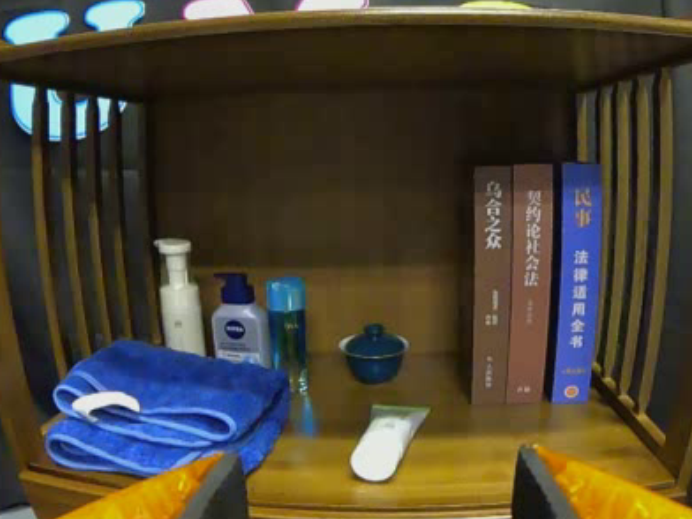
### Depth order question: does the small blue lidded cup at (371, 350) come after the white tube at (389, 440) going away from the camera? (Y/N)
Y

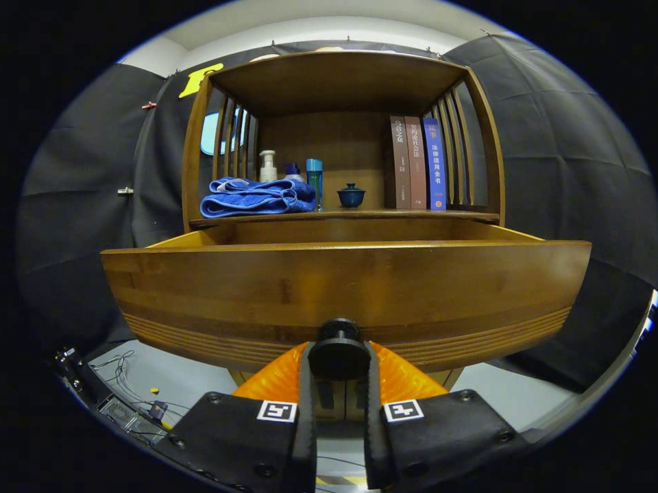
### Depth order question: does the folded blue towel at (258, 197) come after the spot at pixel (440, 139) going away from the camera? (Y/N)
N

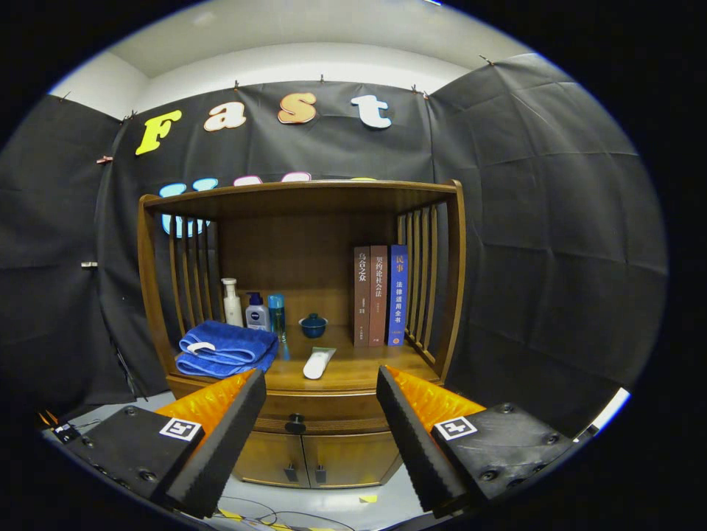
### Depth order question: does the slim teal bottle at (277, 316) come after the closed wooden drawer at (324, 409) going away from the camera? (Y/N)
Y

